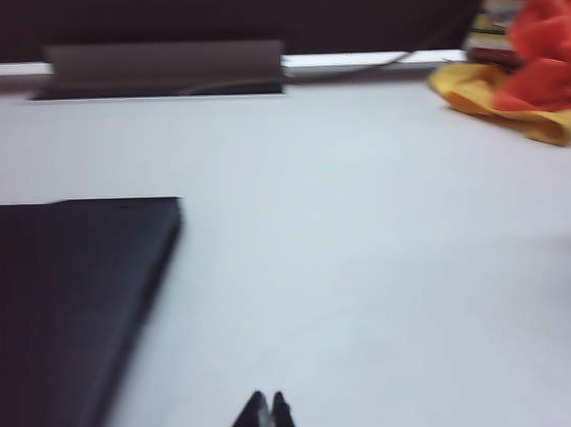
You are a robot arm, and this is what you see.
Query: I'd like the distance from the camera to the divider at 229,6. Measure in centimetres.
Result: 72.3 centimetres or so.
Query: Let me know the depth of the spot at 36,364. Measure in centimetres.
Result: 25.8 centimetres from the camera.
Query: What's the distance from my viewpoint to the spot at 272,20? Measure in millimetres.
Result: The depth is 736 millimetres.
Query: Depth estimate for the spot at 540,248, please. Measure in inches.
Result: Its depth is about 13.7 inches.
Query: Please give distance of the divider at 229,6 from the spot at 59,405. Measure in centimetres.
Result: Straight line: 63.8 centimetres.
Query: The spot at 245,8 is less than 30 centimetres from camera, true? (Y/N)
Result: N.
